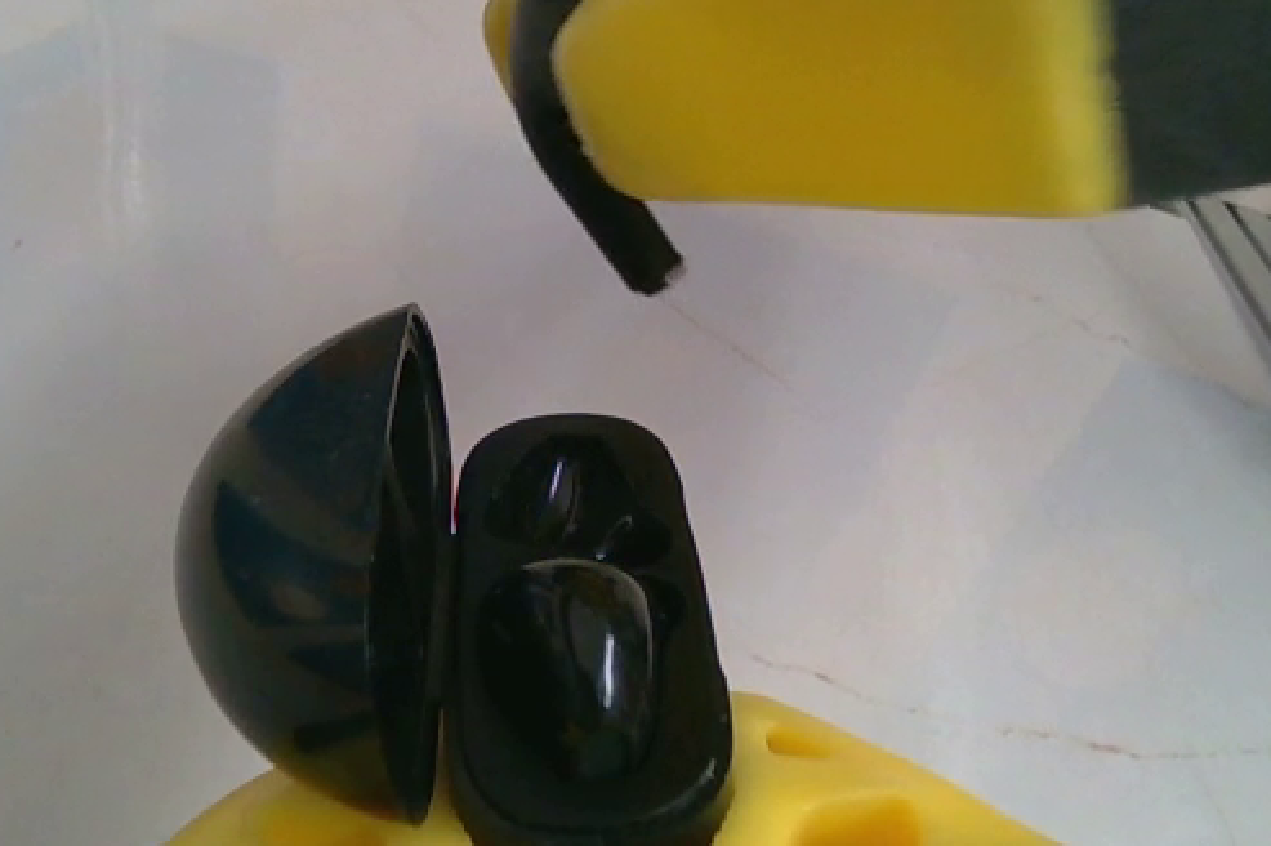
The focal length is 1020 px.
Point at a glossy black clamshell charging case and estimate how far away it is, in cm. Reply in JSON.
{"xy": [305, 555], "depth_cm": 6.5}
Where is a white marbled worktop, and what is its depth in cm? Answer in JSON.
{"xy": [16, 285], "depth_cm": 29.6}
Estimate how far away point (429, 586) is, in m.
0.080
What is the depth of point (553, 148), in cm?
9.3
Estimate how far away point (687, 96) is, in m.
0.075
